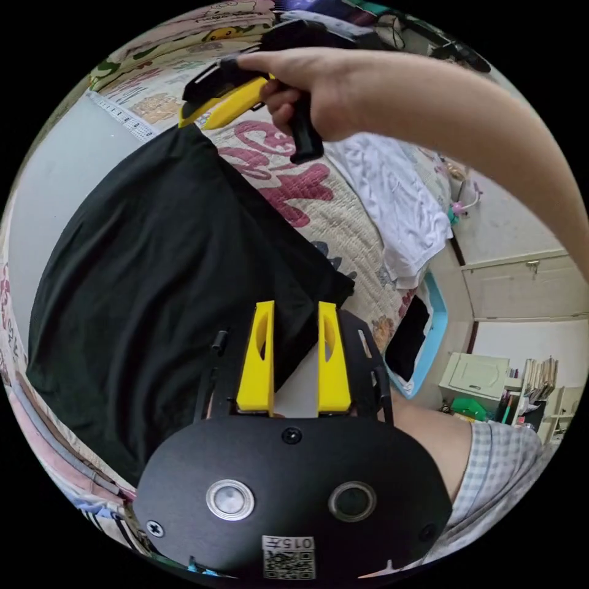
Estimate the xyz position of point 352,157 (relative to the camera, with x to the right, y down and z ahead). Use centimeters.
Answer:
(13.9, -34.9, 32.4)

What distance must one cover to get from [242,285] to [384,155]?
0.546 metres

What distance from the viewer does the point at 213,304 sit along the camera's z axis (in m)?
0.226

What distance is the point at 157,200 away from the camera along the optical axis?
18.6 cm

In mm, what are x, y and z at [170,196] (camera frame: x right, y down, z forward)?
(-195, -161, 195)

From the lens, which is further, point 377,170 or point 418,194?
point 418,194

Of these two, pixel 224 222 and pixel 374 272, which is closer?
pixel 224 222

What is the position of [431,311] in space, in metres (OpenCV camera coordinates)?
(1.040, 0.084, 1.086)

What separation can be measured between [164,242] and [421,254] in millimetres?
610

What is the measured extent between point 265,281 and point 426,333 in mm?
1266

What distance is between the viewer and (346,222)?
0.365 m

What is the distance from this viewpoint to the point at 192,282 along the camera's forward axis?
0.715 ft

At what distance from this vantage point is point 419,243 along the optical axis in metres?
0.423

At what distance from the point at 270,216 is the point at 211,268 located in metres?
0.146

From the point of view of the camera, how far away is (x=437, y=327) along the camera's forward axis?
1054mm

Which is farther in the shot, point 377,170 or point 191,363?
point 377,170

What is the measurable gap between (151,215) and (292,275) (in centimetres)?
24.9

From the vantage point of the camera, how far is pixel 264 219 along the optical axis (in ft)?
0.932

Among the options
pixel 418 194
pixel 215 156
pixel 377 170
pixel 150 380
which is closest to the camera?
pixel 150 380

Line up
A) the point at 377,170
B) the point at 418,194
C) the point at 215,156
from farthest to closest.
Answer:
the point at 418,194, the point at 377,170, the point at 215,156

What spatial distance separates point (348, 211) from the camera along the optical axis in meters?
0.366

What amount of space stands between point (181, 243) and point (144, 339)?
0.151m

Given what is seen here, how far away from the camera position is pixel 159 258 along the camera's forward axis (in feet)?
0.649
